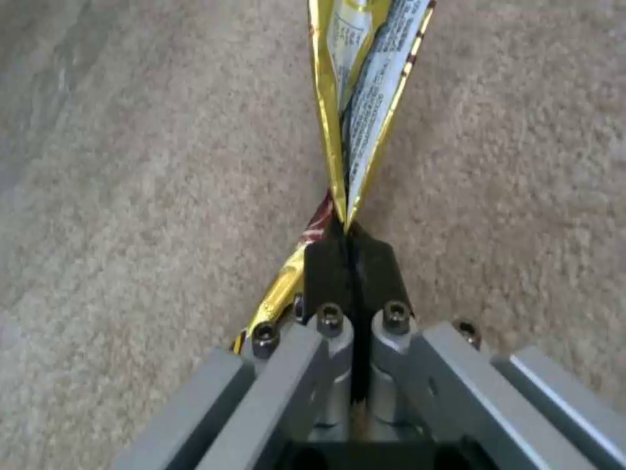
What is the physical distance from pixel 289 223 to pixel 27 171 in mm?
169

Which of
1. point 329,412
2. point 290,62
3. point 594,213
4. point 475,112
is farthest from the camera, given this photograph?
point 290,62

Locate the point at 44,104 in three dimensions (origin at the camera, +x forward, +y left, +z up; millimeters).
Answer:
(207, 176, 65)

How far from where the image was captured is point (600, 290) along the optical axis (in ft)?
0.345

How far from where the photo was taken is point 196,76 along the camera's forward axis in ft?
0.603

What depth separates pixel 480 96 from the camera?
5.52 inches

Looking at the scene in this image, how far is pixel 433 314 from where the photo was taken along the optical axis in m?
0.114

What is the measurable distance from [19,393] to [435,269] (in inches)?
7.07

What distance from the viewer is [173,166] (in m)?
0.163

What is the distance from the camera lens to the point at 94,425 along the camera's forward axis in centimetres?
12.6

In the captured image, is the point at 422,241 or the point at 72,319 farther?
the point at 72,319

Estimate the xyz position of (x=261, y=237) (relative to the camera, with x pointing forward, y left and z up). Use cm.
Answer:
(14.0, 2.3, 0.0)

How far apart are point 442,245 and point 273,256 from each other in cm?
6.8

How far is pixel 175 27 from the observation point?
20.5 centimetres

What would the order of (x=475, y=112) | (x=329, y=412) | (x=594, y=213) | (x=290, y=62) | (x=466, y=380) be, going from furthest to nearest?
1. (x=290, y=62)
2. (x=475, y=112)
3. (x=594, y=213)
4. (x=329, y=412)
5. (x=466, y=380)

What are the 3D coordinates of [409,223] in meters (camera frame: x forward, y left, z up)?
(0.128, -0.039, 0.004)

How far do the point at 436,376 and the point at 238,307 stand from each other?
0.269 ft

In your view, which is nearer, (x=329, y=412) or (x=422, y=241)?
(x=329, y=412)

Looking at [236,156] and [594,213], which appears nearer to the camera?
[594,213]

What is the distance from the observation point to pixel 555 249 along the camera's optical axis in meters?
0.112

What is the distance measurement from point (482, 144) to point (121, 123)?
191 mm

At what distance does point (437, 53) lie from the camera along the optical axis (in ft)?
0.507

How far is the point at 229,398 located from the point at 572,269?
117mm
